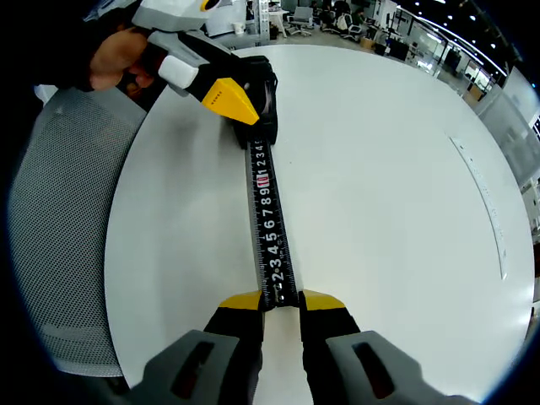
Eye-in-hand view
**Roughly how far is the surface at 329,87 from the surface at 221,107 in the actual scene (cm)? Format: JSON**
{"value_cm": 21.5}

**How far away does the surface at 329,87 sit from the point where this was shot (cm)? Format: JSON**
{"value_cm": 24.1}

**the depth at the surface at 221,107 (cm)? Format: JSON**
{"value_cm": 12.2}

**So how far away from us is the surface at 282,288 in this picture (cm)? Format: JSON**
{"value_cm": 11.4}

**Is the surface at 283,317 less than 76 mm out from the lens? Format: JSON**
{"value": false}

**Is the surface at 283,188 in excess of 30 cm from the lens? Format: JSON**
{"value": false}

